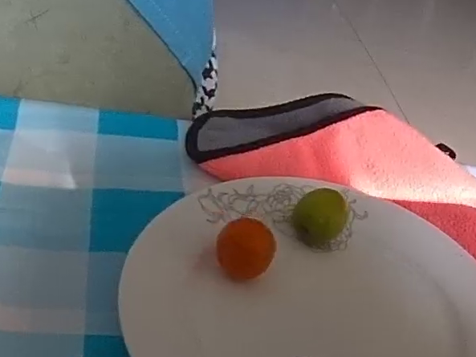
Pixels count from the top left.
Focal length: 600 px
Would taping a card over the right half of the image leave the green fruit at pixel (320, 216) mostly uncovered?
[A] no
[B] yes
A
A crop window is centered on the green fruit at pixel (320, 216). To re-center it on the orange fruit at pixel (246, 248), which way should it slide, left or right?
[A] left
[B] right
A
